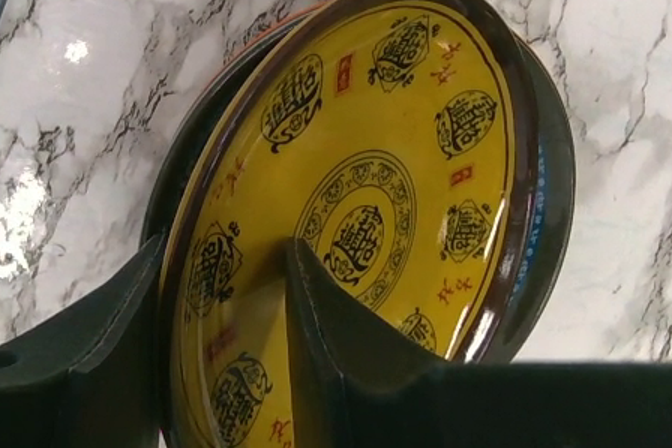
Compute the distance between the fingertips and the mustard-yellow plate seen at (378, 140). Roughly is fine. 5 cm
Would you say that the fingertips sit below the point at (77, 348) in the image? no
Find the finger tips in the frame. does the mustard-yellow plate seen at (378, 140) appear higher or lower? higher
